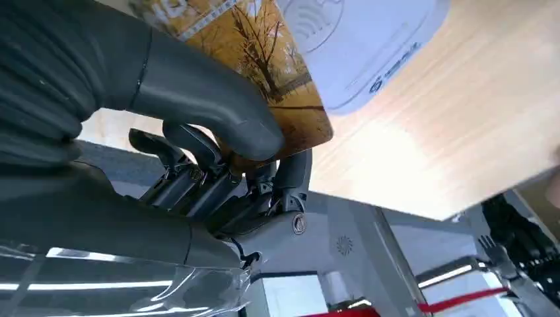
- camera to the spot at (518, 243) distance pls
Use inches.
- 65.1 in
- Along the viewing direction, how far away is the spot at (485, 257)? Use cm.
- 166.7 cm
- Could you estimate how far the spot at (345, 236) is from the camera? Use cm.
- 147.9 cm
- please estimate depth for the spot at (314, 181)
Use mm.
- 305 mm
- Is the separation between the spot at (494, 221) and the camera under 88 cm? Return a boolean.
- False
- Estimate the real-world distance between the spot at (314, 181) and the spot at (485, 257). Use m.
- 1.881 m
